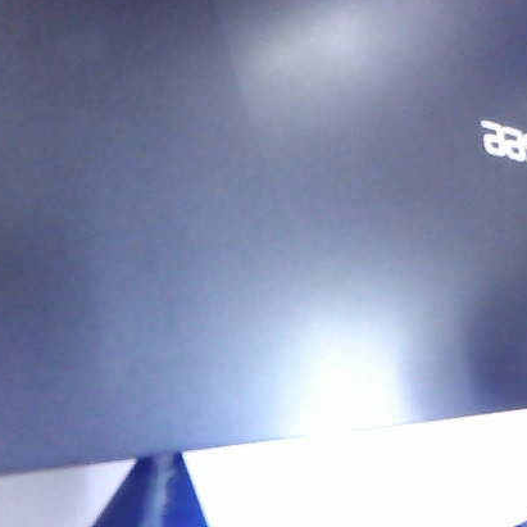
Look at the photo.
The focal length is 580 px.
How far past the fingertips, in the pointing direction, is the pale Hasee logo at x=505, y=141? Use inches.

3.5

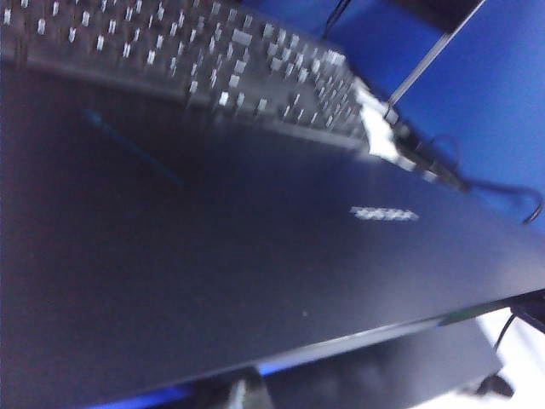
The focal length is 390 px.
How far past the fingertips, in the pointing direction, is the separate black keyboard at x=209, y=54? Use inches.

12.0

